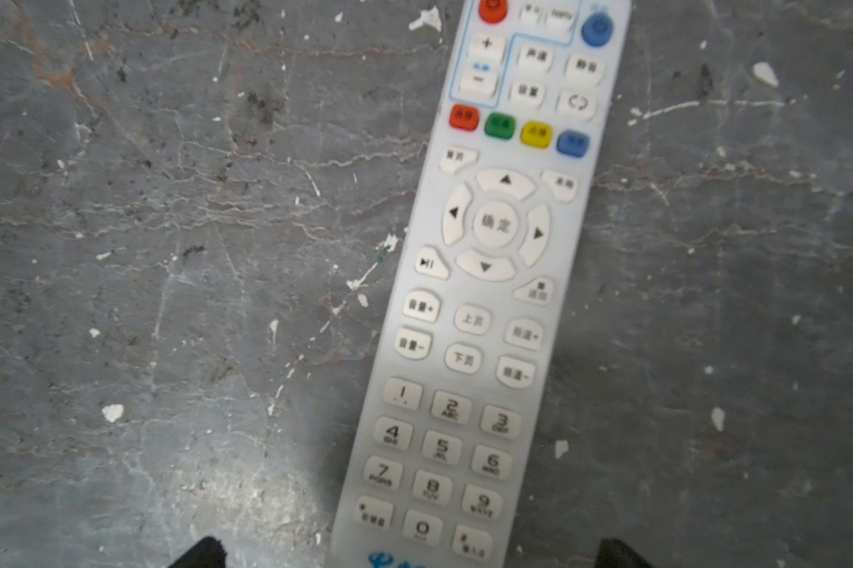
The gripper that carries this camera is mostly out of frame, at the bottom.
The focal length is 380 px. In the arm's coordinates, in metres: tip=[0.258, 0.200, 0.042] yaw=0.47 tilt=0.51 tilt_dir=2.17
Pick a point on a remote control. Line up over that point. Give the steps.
Remote control: at (453, 396)
Going straight down, the gripper lands at: (412, 531)
Gap right in the image ≈ 0.012 m
Gap up in the image ≈ 0.035 m
Image right, in the arm's axes = (cos(yaw), sin(yaw)) = (cos(0.47), sin(0.47)) = (0.892, 0.453)
Image up, in the arm's axes = (-sin(yaw), cos(yaw)) = (-0.453, 0.892)
Move = gap right * image right + gap up * image up = 0.012 * (0.892, 0.453) + 0.035 * (-0.453, 0.892) = (-0.005, 0.037) m
Target = tip + move = (0.258, 0.200) + (-0.005, 0.037) = (0.253, 0.237) m
Length of the move = sqrt((-0.005)^2 + 0.037^2) = 0.037 m
Lined up before moving (within 0.02 m)? 0.037 >= 0.02, so no
